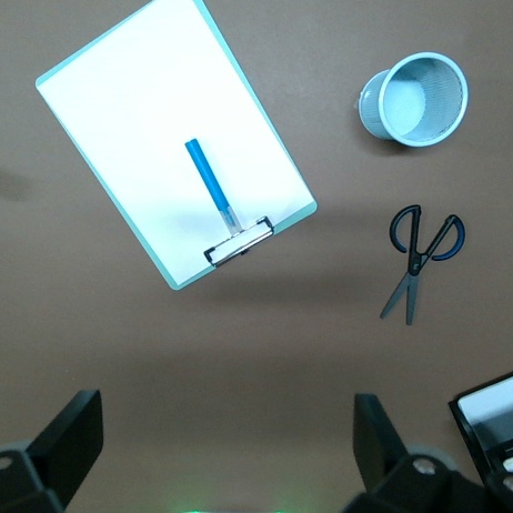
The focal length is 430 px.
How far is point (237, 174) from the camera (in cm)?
54.0
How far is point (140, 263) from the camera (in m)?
0.570
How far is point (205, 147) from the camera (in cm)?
53.2
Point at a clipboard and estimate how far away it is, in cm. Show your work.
Location: (160, 84)
Endpoints: (111, 29), (224, 224)
Size in the image = √((224 - 111)² + (224 - 29)²) = 225 px
Real size ≈ 26.6 cm
Depth = focal length · real size / size in the image = 430 · 26.6 / 225 = 50.8 cm
